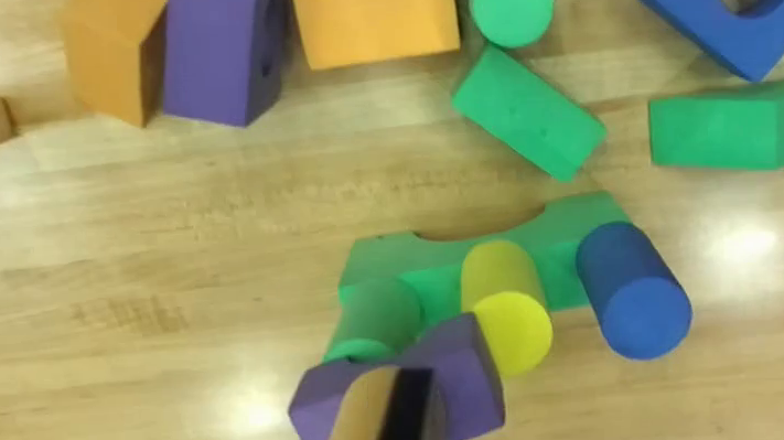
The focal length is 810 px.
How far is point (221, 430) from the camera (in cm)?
50.9
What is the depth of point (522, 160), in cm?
45.6
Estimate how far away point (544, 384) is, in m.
0.512
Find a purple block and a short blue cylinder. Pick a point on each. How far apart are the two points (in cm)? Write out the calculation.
Purple block: pixel (227, 6), depth ≈ 34.6 cm
Short blue cylinder: pixel (638, 298), depth ≈ 32.8 cm
Gap across the image ≈ 21.4 cm
Depth gap = 34.6 - 32.8 = 1.8 cm
Distance = √(gap across the image² + depth gap²) = √(21.4² + 1.8²) = 21.5 cm
